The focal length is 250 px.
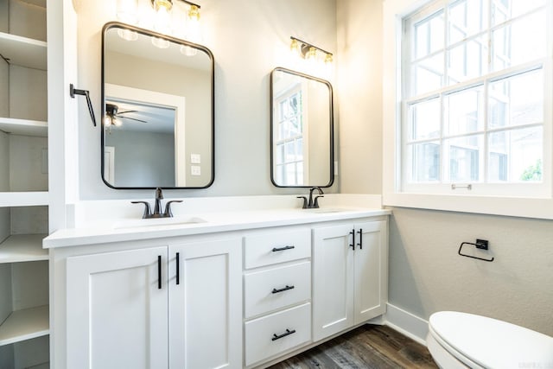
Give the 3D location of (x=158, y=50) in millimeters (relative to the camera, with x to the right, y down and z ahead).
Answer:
(-722, -820, 1535)

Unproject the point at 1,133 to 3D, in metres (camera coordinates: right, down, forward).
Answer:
(-1.24, -0.23, 1.13)

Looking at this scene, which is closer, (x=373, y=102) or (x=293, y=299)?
(x=293, y=299)

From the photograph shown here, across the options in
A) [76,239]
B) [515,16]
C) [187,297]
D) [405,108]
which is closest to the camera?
[76,239]

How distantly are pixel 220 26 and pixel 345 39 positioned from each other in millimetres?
1136

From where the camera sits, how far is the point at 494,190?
137 centimetres

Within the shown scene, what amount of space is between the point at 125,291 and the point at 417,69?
2.20 metres

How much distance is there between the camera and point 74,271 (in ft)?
2.99

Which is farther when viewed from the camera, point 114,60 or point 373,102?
point 373,102

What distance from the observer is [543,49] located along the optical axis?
1.23 meters

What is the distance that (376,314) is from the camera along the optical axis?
5.85ft

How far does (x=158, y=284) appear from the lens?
3.41 ft

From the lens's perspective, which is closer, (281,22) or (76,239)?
(76,239)

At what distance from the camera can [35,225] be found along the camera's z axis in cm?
129

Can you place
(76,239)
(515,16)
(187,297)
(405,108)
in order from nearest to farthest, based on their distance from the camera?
(76,239) < (187,297) < (515,16) < (405,108)

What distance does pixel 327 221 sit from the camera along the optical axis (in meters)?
1.51

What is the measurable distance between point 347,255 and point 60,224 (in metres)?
1.51

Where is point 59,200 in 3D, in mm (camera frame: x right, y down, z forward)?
(-923, 70, 1065)

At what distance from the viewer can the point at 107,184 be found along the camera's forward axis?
4.61 feet

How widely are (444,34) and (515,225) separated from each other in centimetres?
123

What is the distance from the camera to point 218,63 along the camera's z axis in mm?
1738

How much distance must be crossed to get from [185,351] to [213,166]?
1036mm

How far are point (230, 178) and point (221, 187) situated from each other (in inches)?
3.5
